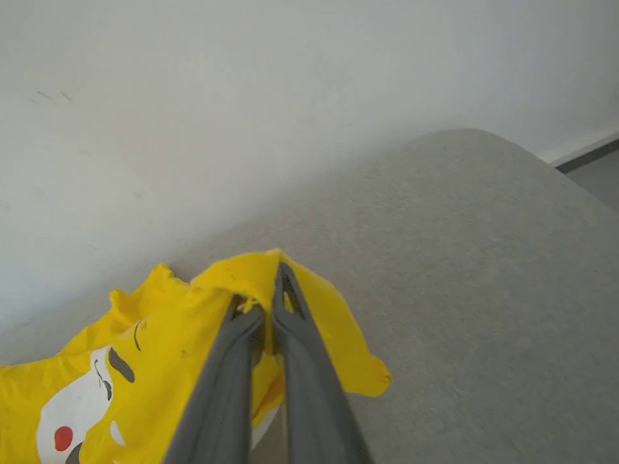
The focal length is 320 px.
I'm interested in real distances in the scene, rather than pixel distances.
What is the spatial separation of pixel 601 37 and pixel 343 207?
1.524 ft

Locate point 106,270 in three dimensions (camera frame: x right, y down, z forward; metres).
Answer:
(-0.348, 0.067, 0.508)

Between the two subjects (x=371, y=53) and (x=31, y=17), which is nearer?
(x=31, y=17)

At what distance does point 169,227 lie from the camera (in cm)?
48.3

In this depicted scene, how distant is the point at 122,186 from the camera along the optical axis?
1.333 ft

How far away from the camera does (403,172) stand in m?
0.391

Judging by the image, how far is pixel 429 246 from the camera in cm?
31.3

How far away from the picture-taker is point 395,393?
0.240 metres

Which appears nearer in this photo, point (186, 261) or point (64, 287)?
point (186, 261)

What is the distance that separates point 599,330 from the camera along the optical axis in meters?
0.232

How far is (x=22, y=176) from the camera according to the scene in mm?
350

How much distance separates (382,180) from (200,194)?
0.832 ft

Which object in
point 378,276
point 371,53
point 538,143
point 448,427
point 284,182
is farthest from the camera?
point 538,143

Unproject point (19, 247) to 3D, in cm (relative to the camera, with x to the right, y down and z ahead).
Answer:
(-43.3, 2.4, 42.0)

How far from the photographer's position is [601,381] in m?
0.214

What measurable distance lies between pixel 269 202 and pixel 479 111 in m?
0.343

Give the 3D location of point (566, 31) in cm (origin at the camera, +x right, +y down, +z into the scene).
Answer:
(33.8, -26.5, 44.5)

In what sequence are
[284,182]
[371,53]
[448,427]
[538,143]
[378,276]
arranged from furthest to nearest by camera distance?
[538,143], [284,182], [371,53], [378,276], [448,427]

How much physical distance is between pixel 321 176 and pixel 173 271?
0.260 m

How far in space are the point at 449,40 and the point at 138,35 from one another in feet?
1.168

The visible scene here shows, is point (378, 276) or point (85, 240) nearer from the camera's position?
point (378, 276)

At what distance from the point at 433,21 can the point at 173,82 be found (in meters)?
0.305

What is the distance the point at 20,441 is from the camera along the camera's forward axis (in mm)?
278
